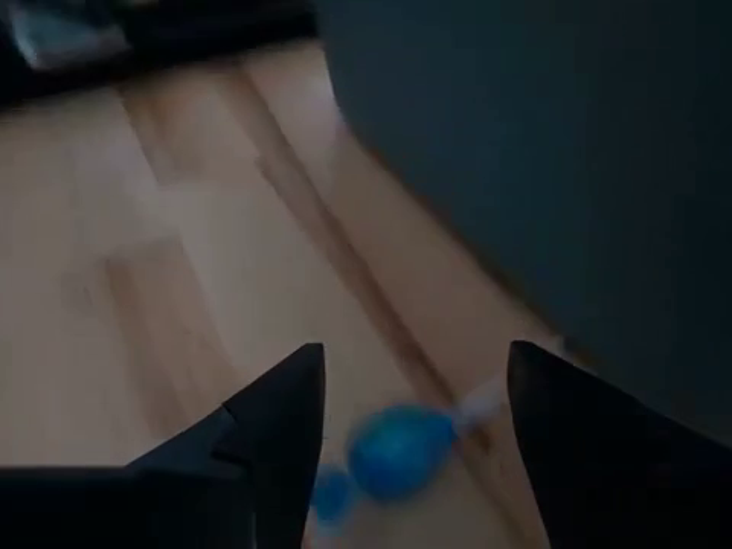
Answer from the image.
### The spot at pixel x=64, y=58 closer than the spot at pixel x=69, y=382? Answer yes or no.
No

### Range to the spot at pixel x=351, y=163?
About 21.8 cm

### From the camera's point of view, which is nearer: the spot at pixel x=661, y=403 or the spot at pixel x=499, y=304?
The spot at pixel x=661, y=403

### What's the depth to the spot at pixel x=578, y=353?
About 14.6 cm

### Distance from the spot at pixel x=351, y=163 to the spot at pixel x=661, y=403?
About 14.7 cm

### Give the depth of the spot at pixel x=200, y=383 relative to the camera.
About 14.6 cm

